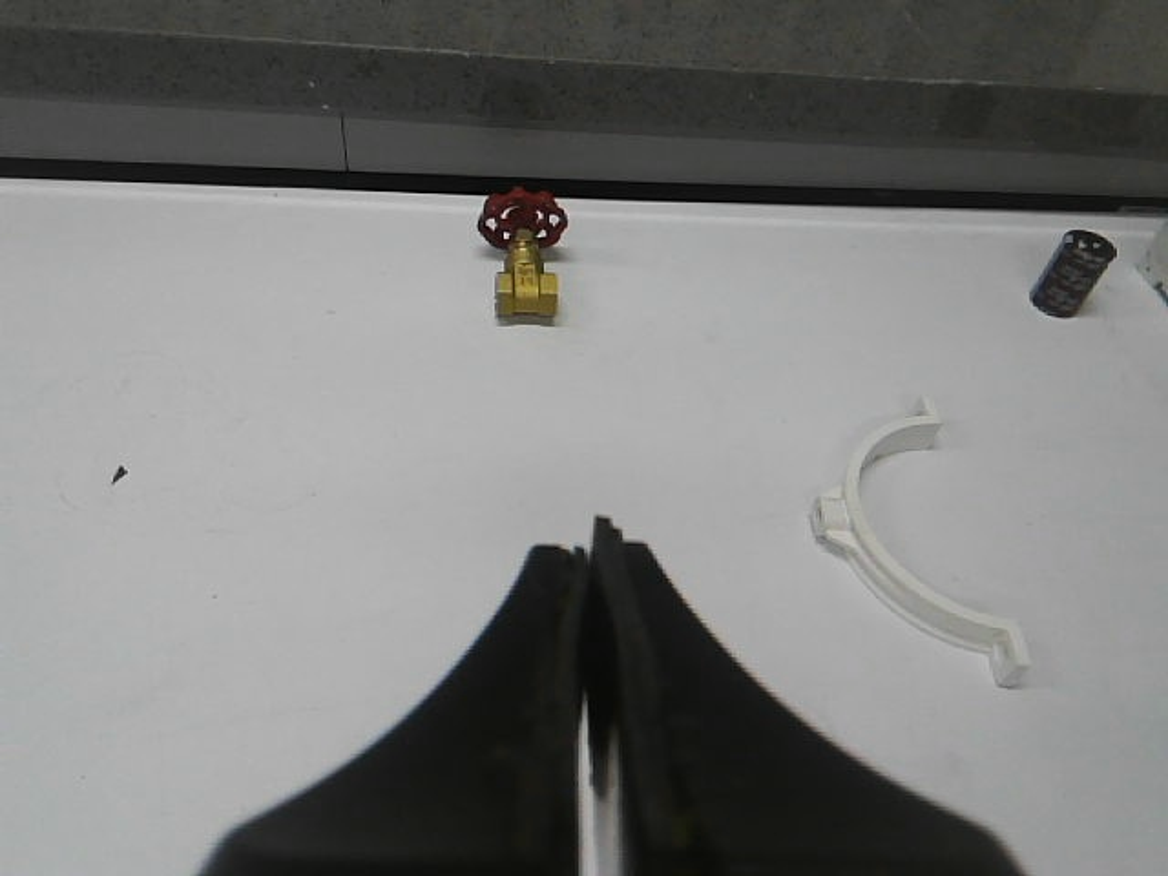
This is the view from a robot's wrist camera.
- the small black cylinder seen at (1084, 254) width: 27 millimeters
